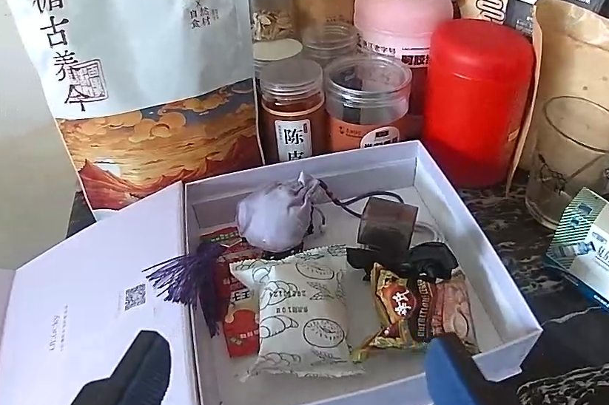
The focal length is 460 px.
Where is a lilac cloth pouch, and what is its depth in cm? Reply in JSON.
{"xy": [269, 220], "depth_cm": 35.7}
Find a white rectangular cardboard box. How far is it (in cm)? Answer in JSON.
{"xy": [491, 283], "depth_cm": 32.3}
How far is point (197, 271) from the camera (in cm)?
32.5
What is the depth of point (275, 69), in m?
0.416
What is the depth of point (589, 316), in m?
0.327
